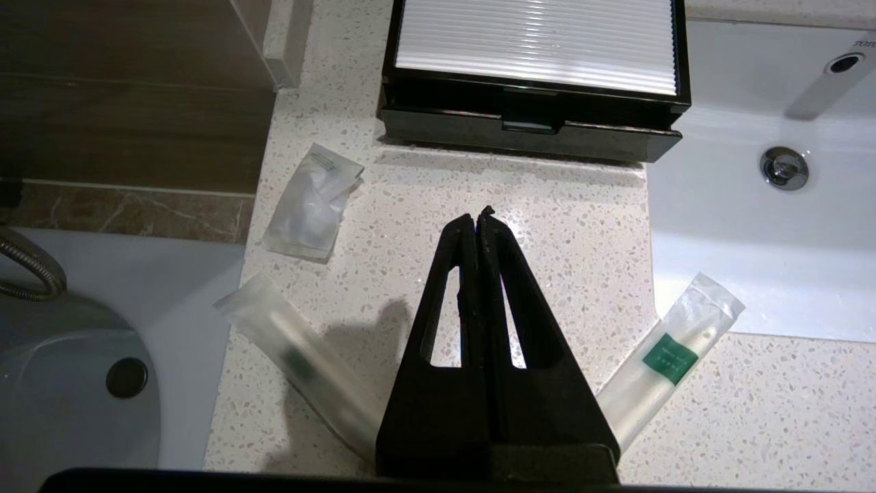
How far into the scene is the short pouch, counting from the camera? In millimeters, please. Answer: 321
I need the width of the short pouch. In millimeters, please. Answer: 48
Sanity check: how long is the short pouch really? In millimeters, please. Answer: 82
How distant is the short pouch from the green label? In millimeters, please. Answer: 277
